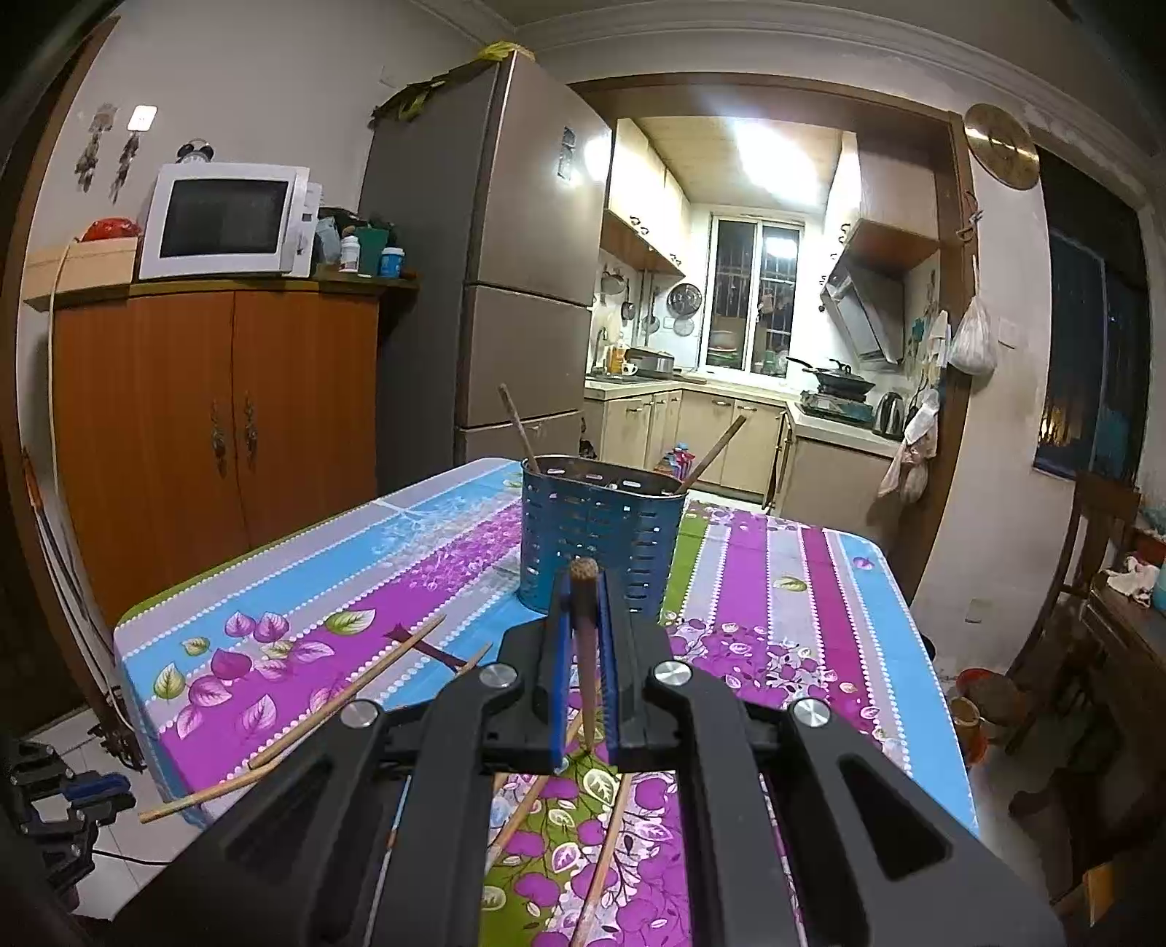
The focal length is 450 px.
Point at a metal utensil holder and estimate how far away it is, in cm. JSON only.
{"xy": [613, 514], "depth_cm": 37.3}
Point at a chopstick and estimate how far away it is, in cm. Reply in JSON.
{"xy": [402, 649], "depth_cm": 34.3}
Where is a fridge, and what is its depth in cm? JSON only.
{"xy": [492, 186], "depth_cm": 87.5}
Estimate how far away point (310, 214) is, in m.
0.746
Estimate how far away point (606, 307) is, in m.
2.955
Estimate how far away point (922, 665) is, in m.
0.344
